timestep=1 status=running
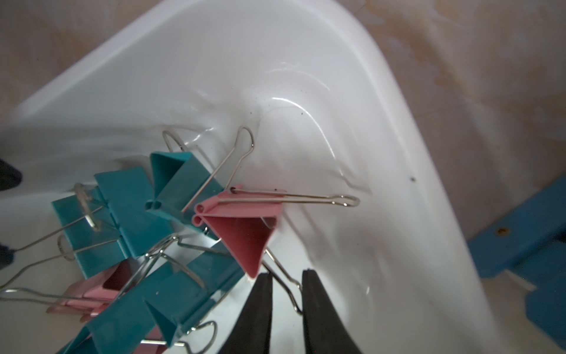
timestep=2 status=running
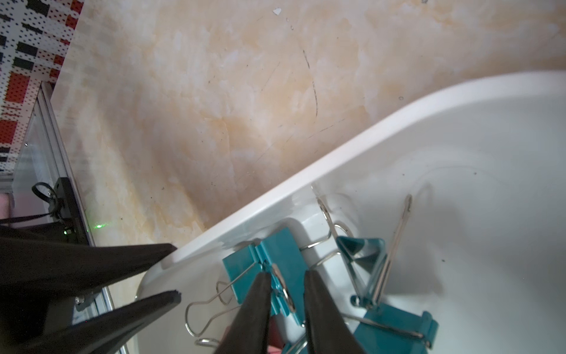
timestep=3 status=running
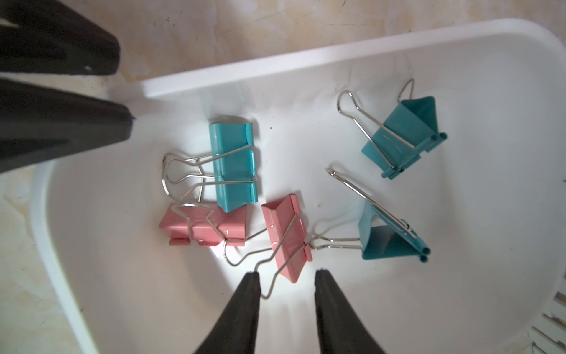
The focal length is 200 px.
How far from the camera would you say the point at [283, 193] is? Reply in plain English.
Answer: The camera is 0.149 m from the point at [283, 193].
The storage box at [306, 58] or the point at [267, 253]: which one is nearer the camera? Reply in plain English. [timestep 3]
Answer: Going with the storage box at [306, 58].
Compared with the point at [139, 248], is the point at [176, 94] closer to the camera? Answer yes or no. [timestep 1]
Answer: yes
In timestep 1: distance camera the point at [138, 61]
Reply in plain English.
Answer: Roughly 0.071 m.
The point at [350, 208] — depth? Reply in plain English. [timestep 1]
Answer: 0.117 m, roughly.
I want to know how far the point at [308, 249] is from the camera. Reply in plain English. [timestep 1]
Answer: Looks like 0.124 m.
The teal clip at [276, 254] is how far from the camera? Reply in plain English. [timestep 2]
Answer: Maybe 0.131 m.
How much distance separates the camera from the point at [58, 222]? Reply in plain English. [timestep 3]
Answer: 0.076 m.
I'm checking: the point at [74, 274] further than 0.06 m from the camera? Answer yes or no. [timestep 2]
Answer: yes
